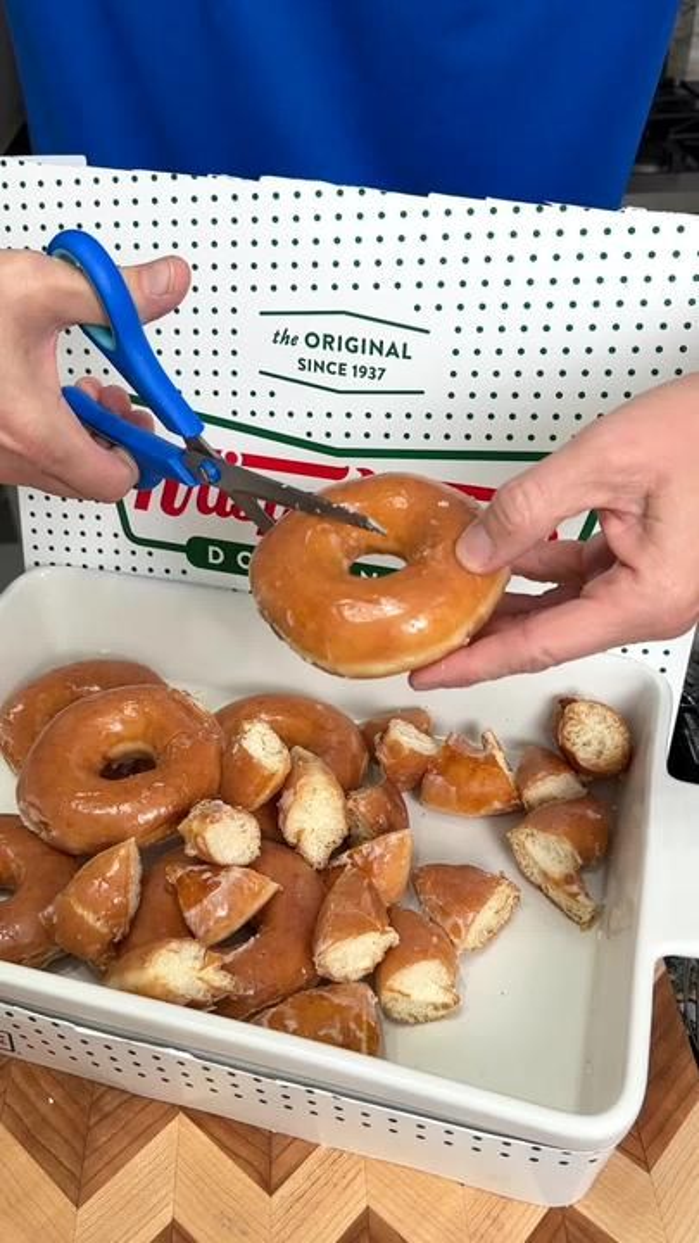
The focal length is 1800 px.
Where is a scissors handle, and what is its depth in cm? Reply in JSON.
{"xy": [125, 334], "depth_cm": 66.0}
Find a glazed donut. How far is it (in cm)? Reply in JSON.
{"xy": [382, 603], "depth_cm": 64.7}
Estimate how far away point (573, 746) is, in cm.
76.1
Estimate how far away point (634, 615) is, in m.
0.643
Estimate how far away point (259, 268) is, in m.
0.746
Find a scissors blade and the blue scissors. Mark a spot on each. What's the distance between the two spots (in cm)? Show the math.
Scissors blade: pixel (277, 492), depth ~ 66.8 cm
Blue scissors: pixel (164, 403), depth ~ 66.9 cm
Gap across the image ~ 5.3 cm
Depth gap = 66.9 - 66.8 = 0.1 cm
Distance = sqrt(gap across the image**2 + depth gap**2) = sqrt(5.3**2 + 0.1**2) = 5.3 cm
